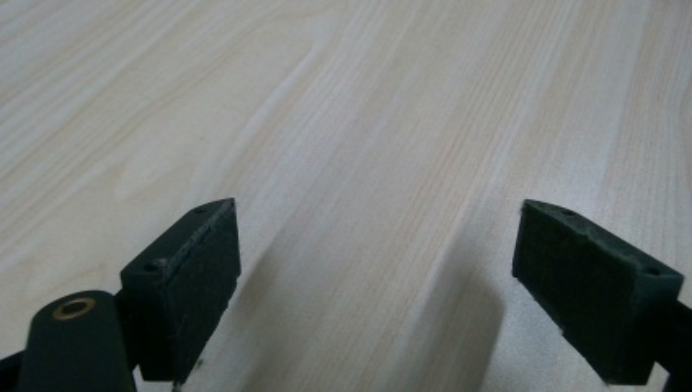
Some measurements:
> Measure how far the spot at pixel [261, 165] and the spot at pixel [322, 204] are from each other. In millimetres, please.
Approximately 27 mm.
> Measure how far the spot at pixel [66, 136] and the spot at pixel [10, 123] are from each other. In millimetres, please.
Approximately 23 mm.
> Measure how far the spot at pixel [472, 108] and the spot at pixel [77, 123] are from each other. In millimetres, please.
Approximately 152 mm.
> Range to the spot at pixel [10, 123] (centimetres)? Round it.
Approximately 13 cm.
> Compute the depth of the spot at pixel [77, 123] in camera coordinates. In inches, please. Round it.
Approximately 5 in.
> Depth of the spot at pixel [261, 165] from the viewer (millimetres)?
Approximately 127 mm.
